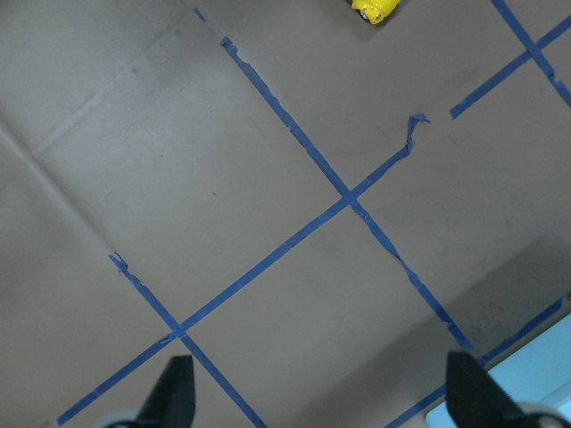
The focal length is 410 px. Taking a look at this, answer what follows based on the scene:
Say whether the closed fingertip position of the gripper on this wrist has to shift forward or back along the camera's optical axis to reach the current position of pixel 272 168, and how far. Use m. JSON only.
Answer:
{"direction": "forward", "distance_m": 0.280}

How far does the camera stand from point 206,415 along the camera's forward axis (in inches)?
18.76

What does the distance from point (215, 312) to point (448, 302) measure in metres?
0.26

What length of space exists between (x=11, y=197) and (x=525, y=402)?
616 millimetres

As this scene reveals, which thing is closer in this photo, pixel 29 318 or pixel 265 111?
pixel 265 111

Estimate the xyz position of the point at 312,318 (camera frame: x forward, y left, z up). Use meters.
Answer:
(0.460, -0.024, -0.120)

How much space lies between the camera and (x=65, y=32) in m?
0.43

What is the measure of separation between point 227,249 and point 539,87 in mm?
368

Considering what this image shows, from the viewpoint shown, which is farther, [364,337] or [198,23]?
[364,337]

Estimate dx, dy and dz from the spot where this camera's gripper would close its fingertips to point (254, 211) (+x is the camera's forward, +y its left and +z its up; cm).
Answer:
(28.7, 5.0, 5.9)

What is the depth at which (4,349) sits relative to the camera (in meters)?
0.47

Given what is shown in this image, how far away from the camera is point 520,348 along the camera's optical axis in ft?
1.49

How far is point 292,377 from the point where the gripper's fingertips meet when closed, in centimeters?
33.5

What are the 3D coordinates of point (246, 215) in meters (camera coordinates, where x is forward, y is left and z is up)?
(0.447, 0.048, -0.004)

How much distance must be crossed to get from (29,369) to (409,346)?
1.428ft

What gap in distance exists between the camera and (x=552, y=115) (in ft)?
1.40

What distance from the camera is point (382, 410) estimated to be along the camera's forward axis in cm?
47.1

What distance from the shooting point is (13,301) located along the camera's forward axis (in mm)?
464

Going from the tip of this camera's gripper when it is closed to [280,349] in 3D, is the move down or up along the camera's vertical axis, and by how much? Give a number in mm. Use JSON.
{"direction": "down", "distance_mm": 96}

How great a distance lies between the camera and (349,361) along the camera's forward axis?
18.30 inches

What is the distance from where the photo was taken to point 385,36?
421mm

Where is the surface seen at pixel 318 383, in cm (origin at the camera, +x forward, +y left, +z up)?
(46.9, -3.1, -19.7)

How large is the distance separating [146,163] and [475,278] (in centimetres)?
37.7

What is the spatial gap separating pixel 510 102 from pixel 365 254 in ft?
0.72
